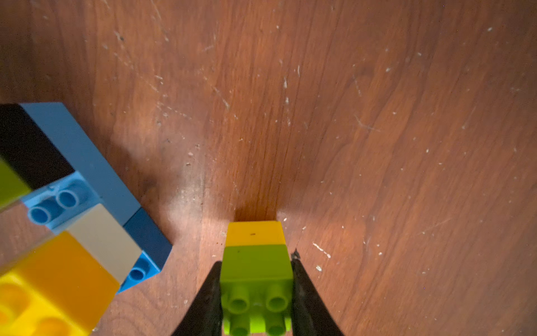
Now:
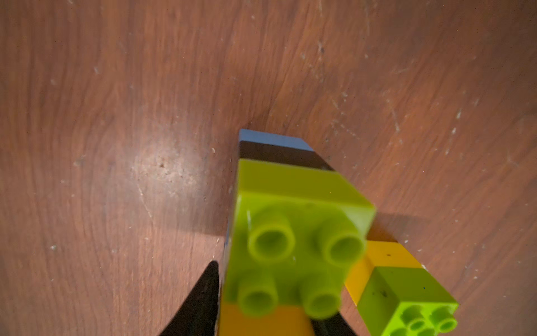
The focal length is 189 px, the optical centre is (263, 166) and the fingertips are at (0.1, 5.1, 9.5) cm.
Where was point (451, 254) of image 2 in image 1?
[341, 229]
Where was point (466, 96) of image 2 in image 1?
[285, 65]
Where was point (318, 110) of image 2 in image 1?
[139, 95]
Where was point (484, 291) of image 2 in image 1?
[397, 268]
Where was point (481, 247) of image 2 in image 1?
[372, 219]
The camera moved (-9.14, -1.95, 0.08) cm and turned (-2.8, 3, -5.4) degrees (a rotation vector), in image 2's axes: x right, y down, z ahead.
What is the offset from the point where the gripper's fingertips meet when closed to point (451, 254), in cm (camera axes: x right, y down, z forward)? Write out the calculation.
Match in image 1: (341, 229)
Lens distortion: small
Corrected for the turn = (341, 229) rotated by (2.8, -3, 5.4) degrees = (323, 224)
Disparity in x = 323 - 451 = -128 px
Pixels from centre = 323 - 263 = 60 px
Depth = (focal length * move right - pixels from centre * move ahead) / disparity = (189 * (-9.14) - 60 * 0.08) / (-128) = (-1727.46 - 4.8) / (-128) = -1732.26 / (-128) = 13.5 cm
Right of the camera ≈ 13.6 cm
Down from the camera ≈ 5.8 cm
Offset = (right, down, depth) - fingertips = (13.6, 5.8, 13.5) - (0.1, 5.1, 9.5) = (13.5, 0.7, 4.0) cm
Is that point where the fingertips would close? no
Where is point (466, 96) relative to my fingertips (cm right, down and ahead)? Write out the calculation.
Match in image 1: (285, 65)
Lens distortion: small
Corrected for the turn = (285, 65) rotated by (2.8, -3, 5.4) degrees = (286, 56)
Disparity in x = 286 - 466 = -180 px
Pixels from centre = 286 - 263 = 23 px
Depth = (focal length * move right - pixels from centre * move ahead) / disparity = (189 * (-9.14) - 23 * 0.08) / (-180) = (-1727.46 - 1.84) / (-180) = -1729.3 / (-180) = 9.6 cm
Right of the camera ≈ 10.4 cm
Down from the camera ≈ -3.3 cm
Offset = (right, down, depth) - fingertips = (10.4, -3.3, 9.6) - (0.1, 5.1, 9.5) = (10.3, -8.4, 0.1) cm
Is that point where the fingertips would close? no
